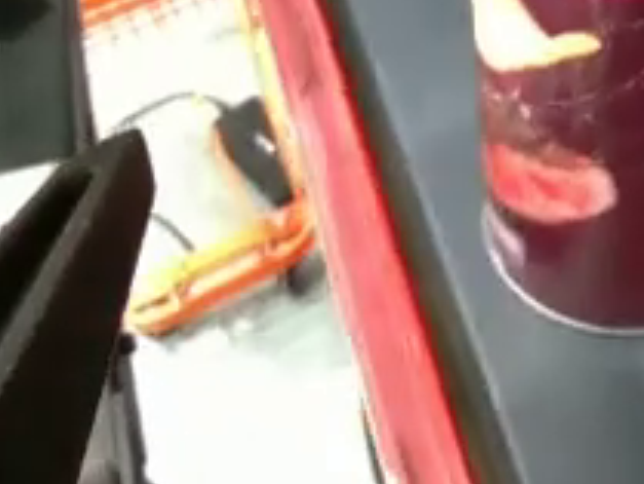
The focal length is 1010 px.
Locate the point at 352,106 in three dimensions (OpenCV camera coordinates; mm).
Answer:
(10, -39, 292)

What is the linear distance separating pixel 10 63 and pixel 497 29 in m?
0.36

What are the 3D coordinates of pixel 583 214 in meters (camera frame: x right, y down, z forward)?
(0.053, -0.006, 0.198)

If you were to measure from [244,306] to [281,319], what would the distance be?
0.06 metres

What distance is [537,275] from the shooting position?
0.23 m

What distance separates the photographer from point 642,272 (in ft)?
0.69

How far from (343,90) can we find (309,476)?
3.158ft

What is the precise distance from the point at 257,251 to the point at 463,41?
38.82 inches

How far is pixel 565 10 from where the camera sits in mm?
155

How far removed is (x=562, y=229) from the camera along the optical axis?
207mm

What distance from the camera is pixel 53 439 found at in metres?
0.10

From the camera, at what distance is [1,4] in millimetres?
507

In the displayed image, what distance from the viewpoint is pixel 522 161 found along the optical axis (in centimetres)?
20.1

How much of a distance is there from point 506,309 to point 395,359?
3.1cm

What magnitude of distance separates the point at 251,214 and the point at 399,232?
1039 mm

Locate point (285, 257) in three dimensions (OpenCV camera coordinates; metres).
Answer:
(-0.041, 0.018, 1.257)

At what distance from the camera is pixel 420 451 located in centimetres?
24.2

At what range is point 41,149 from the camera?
0.46 m
